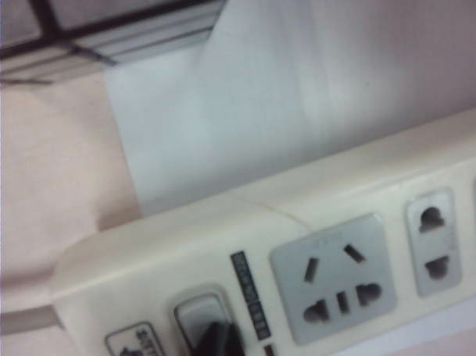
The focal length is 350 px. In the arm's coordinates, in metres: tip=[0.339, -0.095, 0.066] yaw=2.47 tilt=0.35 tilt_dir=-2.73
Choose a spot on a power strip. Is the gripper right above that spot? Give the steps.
Power strip: at (328, 235)
Where the gripper would land: (220, 319)
Offset right in the image: about 0.030 m
Offset up in the image: about 0.024 m
Image right, in the arm's axes = (cos(yaw), sin(yaw)) = (cos(2.47), sin(2.47)) = (-0.783, 0.622)
Image up, in the arm's axes = (-sin(yaw), cos(yaw)) = (-0.622, -0.783)
Move = offset right * image right + offset up * image up = 0.030 * (-0.783, 0.622) + 0.024 * (-0.622, -0.783) = (-0.038, 0.000) m
Goal = tip + move = (0.339, -0.095) + (-0.038, 0.000) = (0.301, -0.095) m
Distance to move = sqrt((-0.038)^2 + 0.000^2) = 0.038 m
Lined up (within 0.02 m)? 0.038 >= 0.02, so no
